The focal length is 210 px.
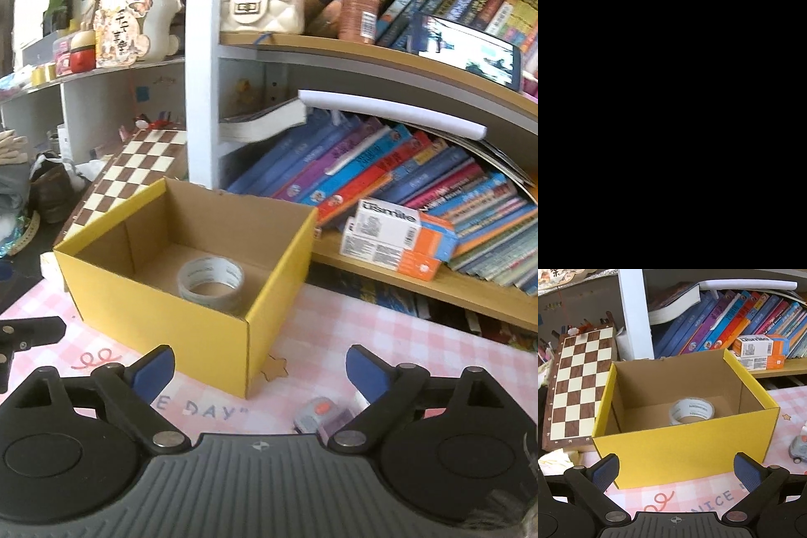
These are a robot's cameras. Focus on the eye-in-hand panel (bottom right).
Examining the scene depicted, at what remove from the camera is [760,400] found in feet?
0.93

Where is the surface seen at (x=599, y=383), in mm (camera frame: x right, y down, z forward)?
(-140, -37, 377)

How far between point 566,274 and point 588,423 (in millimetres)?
279

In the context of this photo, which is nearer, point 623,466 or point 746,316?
point 623,466

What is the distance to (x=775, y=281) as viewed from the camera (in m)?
0.33

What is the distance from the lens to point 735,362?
1.189 feet

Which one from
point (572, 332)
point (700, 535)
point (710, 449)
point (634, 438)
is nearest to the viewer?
point (700, 535)

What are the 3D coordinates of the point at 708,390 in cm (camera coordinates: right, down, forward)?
(8.3, -3.1, 46.5)

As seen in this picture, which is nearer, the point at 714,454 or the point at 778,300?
the point at 714,454

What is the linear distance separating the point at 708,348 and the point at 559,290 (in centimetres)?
52.9

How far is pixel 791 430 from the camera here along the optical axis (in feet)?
1.19

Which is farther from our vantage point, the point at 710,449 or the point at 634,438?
the point at 710,449

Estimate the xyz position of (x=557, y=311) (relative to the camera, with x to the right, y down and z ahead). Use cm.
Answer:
(-39.4, -31.4, 57.8)

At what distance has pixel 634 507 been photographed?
270 millimetres

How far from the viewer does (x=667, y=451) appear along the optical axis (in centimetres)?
25.5

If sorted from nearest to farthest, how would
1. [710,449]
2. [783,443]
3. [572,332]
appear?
[710,449]
[783,443]
[572,332]

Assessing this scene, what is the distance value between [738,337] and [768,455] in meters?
0.29

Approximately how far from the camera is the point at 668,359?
0.41 meters

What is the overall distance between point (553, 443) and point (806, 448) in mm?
440

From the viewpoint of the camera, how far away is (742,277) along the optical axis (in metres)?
0.55

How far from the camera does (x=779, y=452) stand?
32.3 centimetres

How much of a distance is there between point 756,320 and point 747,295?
72 mm

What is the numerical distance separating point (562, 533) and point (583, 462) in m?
0.33
